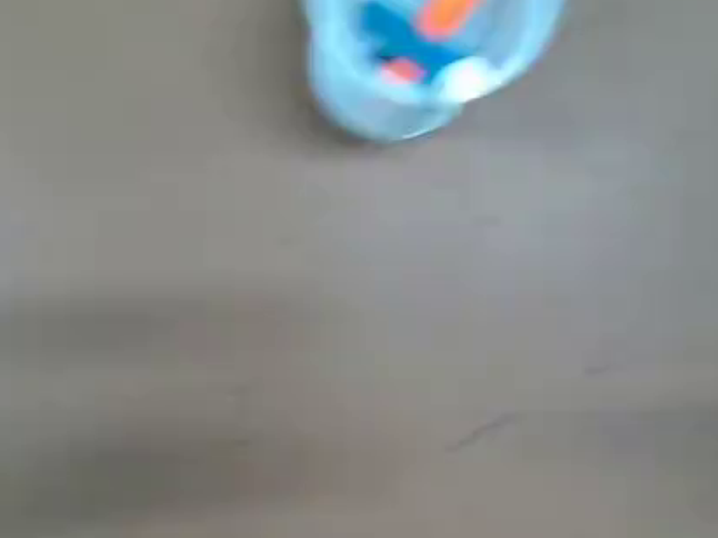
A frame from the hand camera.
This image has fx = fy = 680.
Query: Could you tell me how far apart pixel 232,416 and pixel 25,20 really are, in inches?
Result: 8.8 in
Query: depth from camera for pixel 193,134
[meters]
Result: 0.349 m
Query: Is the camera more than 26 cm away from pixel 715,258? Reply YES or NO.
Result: YES
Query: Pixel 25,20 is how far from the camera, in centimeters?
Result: 34.1 cm
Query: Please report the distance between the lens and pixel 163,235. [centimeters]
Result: 34.8 cm
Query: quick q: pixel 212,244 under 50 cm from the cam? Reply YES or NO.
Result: YES
